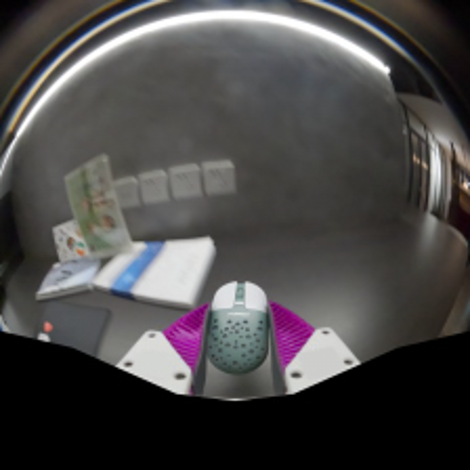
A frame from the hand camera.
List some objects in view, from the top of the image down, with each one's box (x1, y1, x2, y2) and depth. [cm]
- white wall socket: [201, 159, 237, 195]; 52.8 cm
- white wall socket: [168, 164, 204, 199]; 51.9 cm
- white wall socket: [138, 170, 170, 206]; 51.0 cm
- white wall socket: [113, 176, 141, 210]; 50.0 cm
- white booklet: [94, 237, 216, 308]; 39.5 cm

